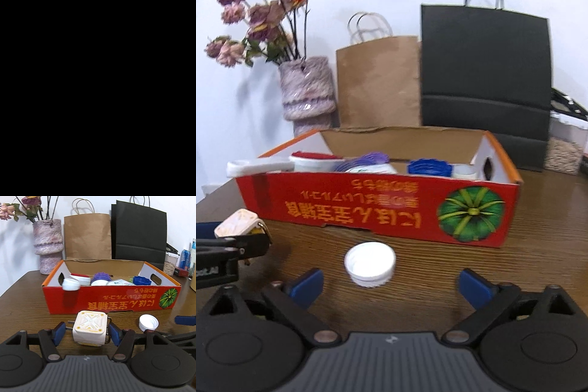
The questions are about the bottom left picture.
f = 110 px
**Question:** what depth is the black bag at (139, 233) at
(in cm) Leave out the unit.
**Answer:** 38.0

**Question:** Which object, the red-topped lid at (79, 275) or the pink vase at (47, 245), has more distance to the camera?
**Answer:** pink vase

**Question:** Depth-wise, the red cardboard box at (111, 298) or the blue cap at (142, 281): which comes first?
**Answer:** red cardboard box

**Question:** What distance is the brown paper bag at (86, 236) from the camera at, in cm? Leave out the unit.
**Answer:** 43.3

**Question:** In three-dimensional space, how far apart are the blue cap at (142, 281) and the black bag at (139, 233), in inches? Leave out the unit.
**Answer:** 9.6

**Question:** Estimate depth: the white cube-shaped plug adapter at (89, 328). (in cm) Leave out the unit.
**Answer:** 13.4

